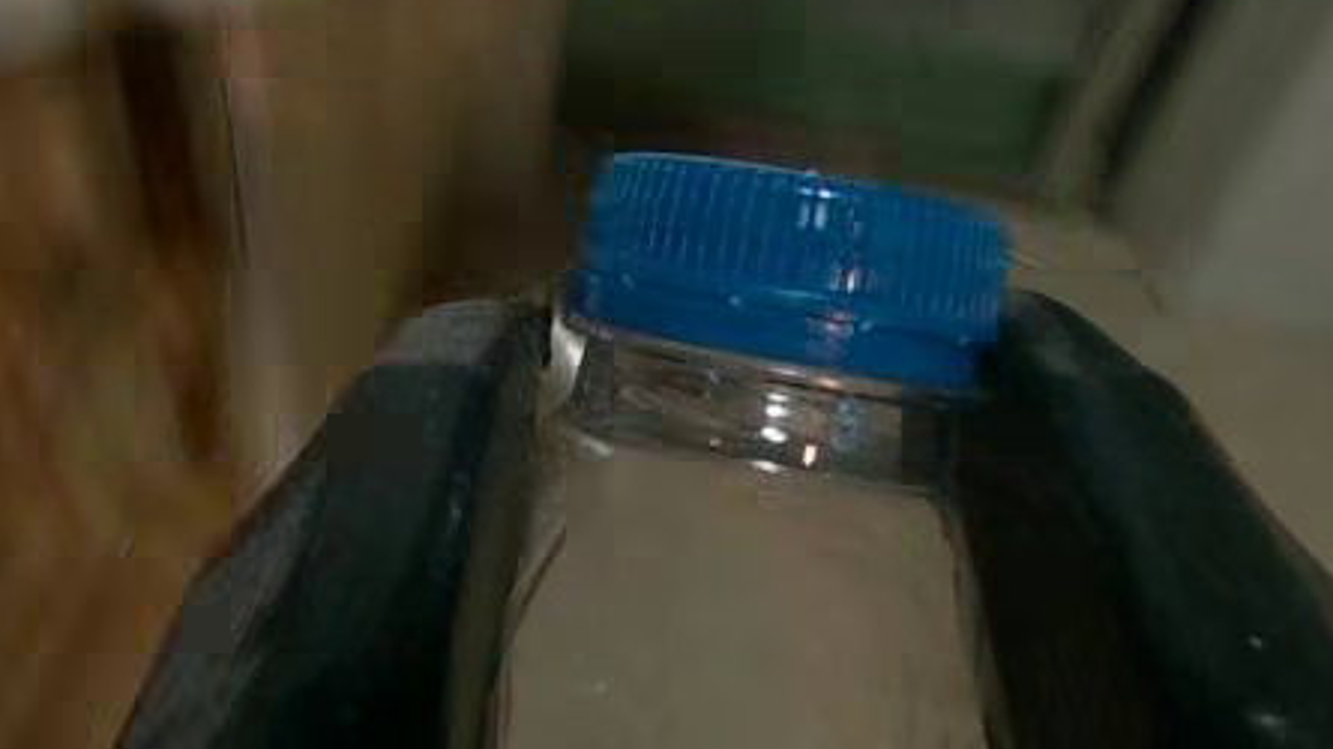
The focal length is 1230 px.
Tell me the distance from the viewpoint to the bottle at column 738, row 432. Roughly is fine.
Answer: 9 centimetres.
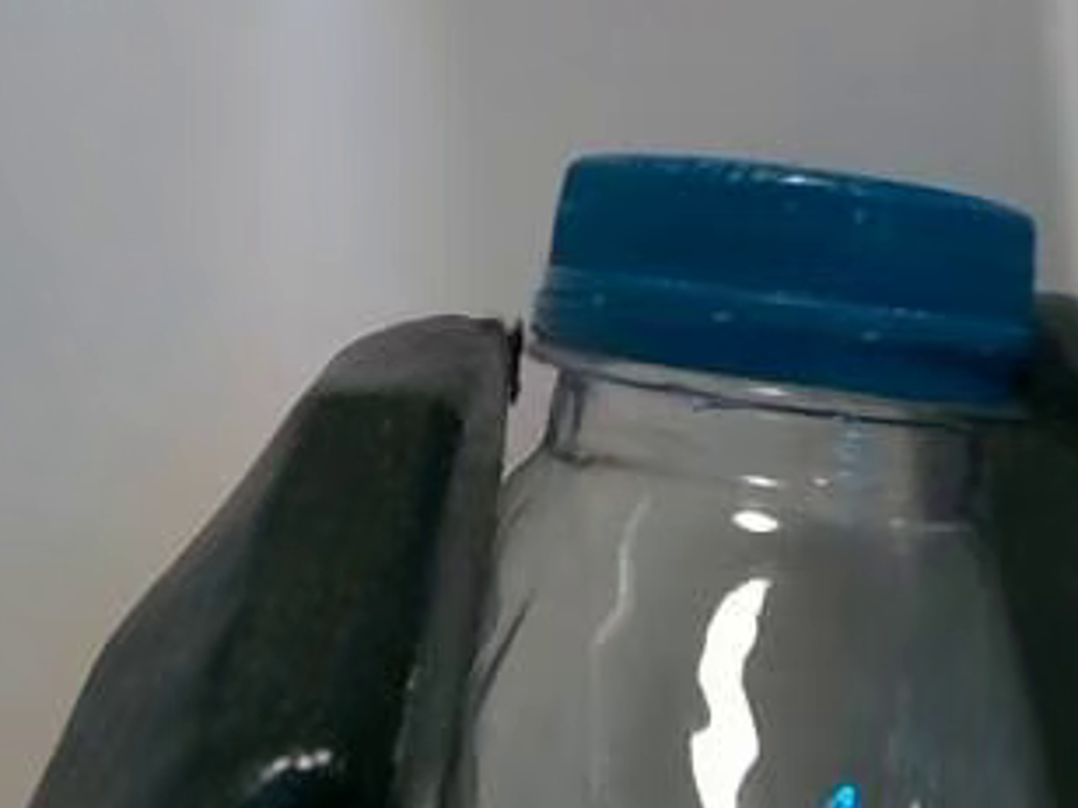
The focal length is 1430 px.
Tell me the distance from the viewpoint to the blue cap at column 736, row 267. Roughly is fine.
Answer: 8 centimetres.
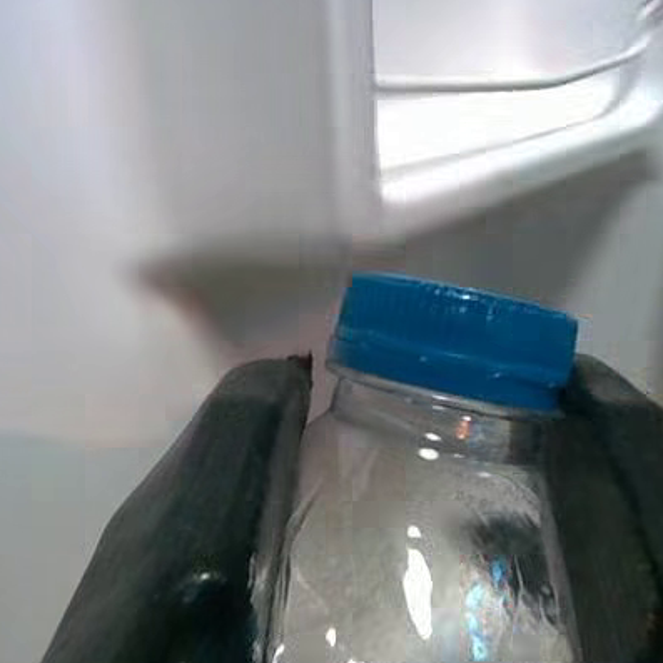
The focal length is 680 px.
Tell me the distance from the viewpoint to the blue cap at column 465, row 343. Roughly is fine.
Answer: 8 centimetres.
